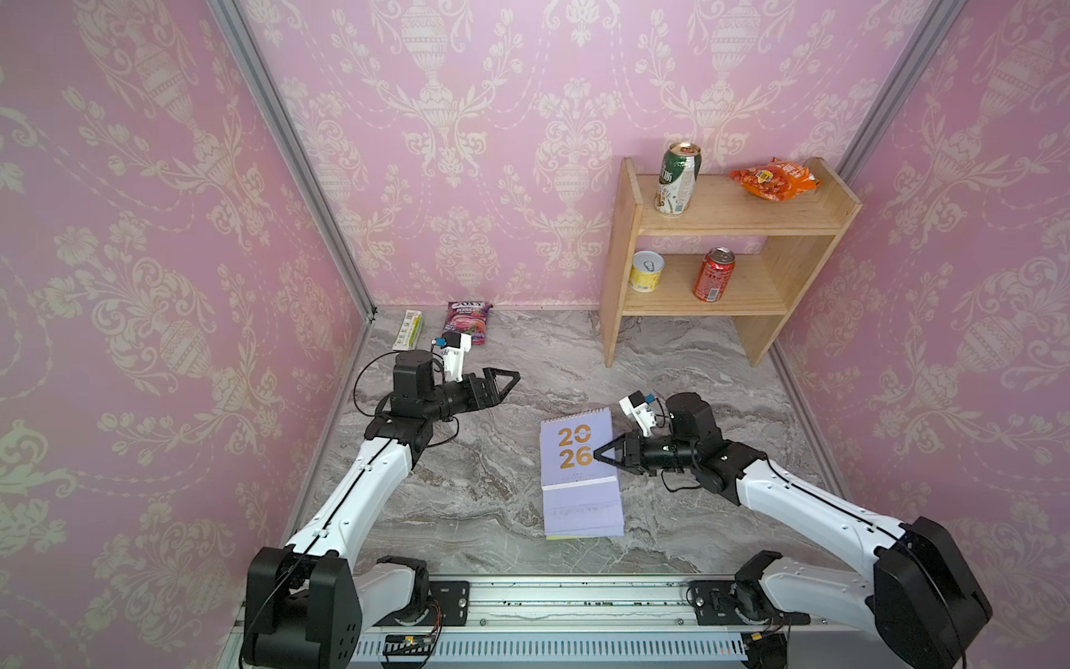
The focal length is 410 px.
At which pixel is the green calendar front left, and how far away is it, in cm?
(548, 537), 82.8 cm
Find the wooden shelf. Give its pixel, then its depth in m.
(677, 297), 0.956 m
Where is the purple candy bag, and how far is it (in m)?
(475, 324), 1.147 m
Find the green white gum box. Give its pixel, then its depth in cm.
(406, 338), 110.4 cm
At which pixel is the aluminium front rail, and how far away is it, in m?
(583, 621), 0.741 m
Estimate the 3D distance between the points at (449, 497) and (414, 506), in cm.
7.3
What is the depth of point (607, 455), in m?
0.762
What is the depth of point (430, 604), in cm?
74.6
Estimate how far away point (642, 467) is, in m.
0.700
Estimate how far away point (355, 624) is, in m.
0.444
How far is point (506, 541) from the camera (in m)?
0.827
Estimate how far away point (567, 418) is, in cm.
83.7
